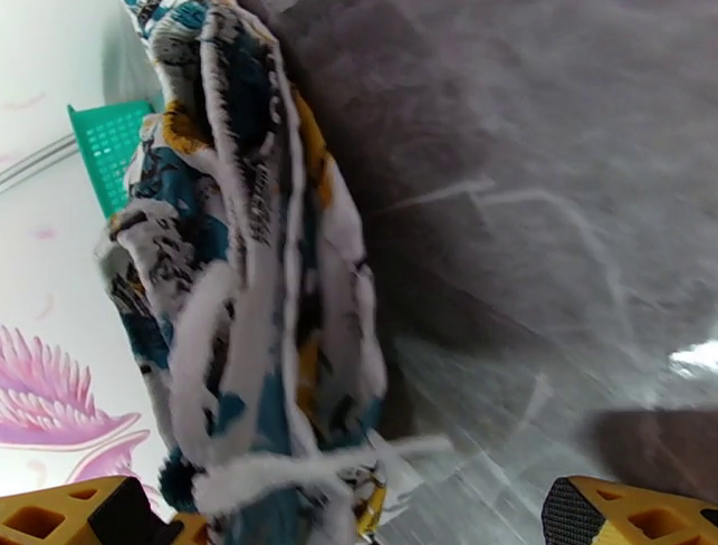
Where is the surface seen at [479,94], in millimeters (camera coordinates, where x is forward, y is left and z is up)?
(81, -23, 33)

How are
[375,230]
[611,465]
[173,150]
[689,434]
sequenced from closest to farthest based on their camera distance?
[689,434] → [611,465] → [173,150] → [375,230]

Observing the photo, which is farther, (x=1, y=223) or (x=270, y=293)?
(x=1, y=223)

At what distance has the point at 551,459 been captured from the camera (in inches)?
4.37

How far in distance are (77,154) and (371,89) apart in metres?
0.82

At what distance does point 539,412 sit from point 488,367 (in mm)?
20

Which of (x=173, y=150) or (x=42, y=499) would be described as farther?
(x=173, y=150)

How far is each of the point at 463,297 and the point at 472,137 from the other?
0.144 feet

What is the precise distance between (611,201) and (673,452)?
51 millimetres

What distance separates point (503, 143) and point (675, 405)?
5.8 cm

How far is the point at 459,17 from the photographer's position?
7.4 centimetres

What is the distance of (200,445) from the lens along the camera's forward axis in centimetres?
8.6

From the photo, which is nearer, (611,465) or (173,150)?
(611,465)

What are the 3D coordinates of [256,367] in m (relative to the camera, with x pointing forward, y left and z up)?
(0.095, 0.021, -0.020)

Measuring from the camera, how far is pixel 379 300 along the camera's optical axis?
16.8 centimetres

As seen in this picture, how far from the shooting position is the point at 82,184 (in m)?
0.73

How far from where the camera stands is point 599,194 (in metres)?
0.07

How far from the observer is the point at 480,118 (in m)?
0.08

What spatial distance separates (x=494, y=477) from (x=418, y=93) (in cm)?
12.5

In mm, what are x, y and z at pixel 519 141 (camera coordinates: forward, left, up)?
(78, -29, 23)

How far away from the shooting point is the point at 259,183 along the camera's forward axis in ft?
0.35

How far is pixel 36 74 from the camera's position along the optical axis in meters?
0.49

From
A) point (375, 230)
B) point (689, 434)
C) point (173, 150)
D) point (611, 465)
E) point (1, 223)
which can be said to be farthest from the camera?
point (1, 223)
